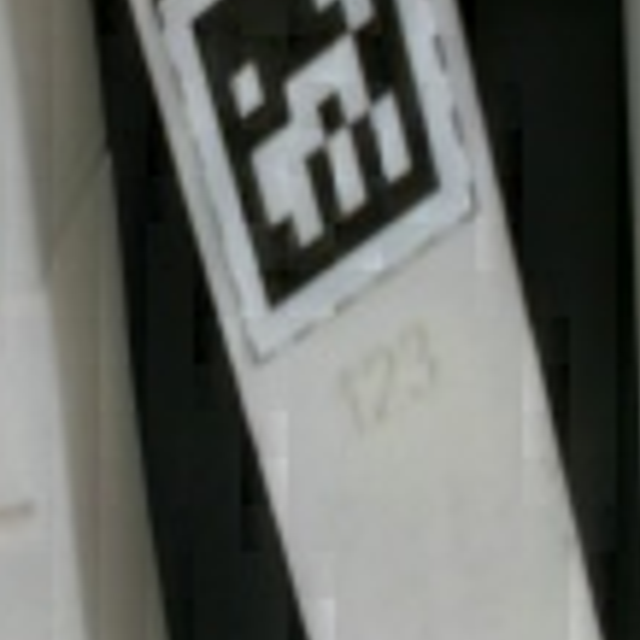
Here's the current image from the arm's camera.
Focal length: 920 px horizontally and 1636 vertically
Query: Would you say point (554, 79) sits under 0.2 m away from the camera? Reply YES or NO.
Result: YES.
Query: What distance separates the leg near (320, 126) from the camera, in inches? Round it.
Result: 4 in from the camera.
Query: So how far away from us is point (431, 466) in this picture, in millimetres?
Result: The depth is 103 mm.
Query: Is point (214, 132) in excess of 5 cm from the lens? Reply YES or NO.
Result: YES.
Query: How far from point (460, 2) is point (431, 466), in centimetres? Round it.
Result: About 4 cm.
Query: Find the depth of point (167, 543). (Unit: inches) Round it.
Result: The depth is 6 in.
